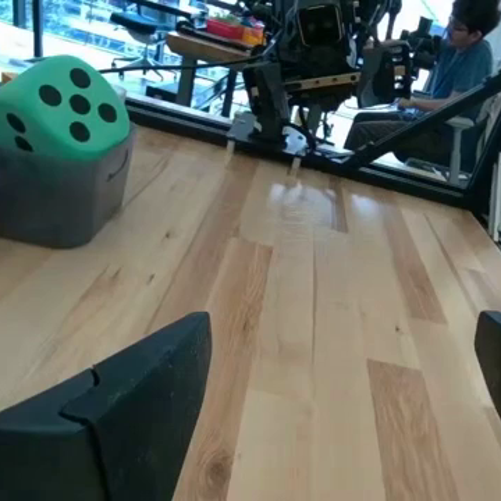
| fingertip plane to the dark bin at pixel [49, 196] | 9.3 in |
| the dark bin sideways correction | 8.2 in to the left |
